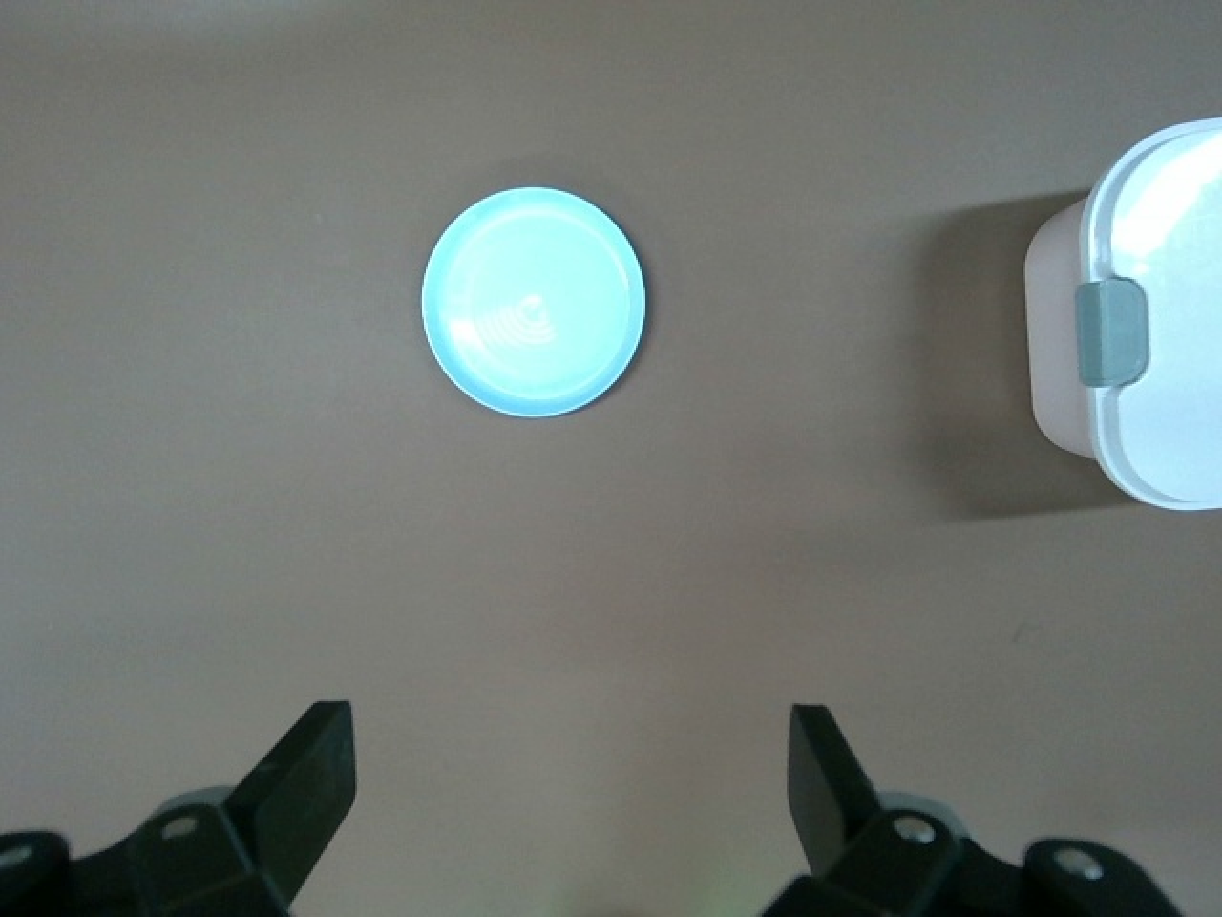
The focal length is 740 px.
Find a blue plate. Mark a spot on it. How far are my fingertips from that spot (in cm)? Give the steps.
Where the fingertips would meet: at (570, 746), depth ≈ 16.4 cm
Blue plate: at (531, 297), depth ≈ 61.8 cm
Forward = object depth - fingertip depth = 61.8 - 16.4 = 45.4 cm
Right of the fingertips ≈ -6.1 cm
Down from the fingertips ≈ -20.4 cm
Distance = sqrt(forward^2 + right^2 + down^2) = sqrt(45.4^2 + (-6.1)^2 + (-20.4)^2) = 50.1 cm
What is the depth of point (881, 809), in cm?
11.5
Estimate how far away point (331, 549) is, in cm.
66.5
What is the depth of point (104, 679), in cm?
69.4
